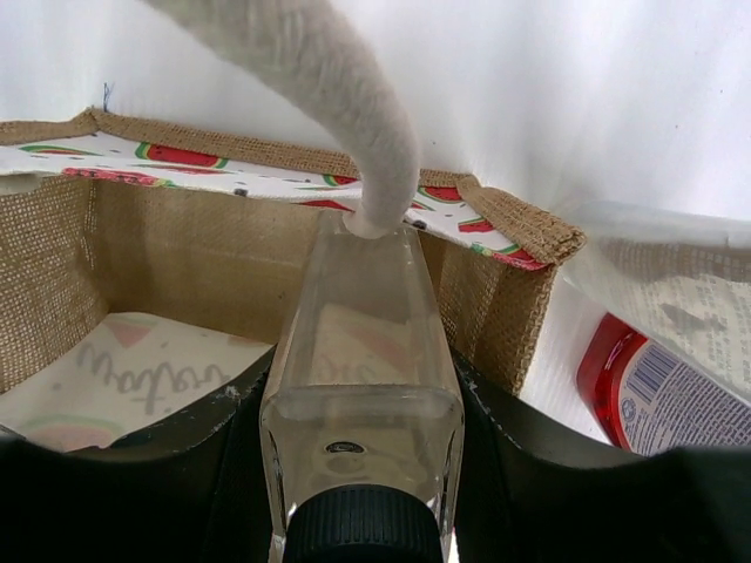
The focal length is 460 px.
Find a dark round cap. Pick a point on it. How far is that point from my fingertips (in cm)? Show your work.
Where the fingertips would meet: at (363, 348), depth ≈ 14.9 cm
Dark round cap: at (353, 522), depth ≈ 8.4 cm
Forward = object depth − fingertip depth = 8.4 − 14.9 = -6.5 cm
Right of the fingertips ≈ 0.0 cm
Down from the fingertips ≈ 2.3 cm
Straight-line distance = √(forward² + right² + down²) = √((-6.5)² + 0.0² + 2.3²) = 6.9 cm
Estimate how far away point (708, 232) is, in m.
0.144
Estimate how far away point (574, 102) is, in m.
0.256
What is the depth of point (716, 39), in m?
0.246
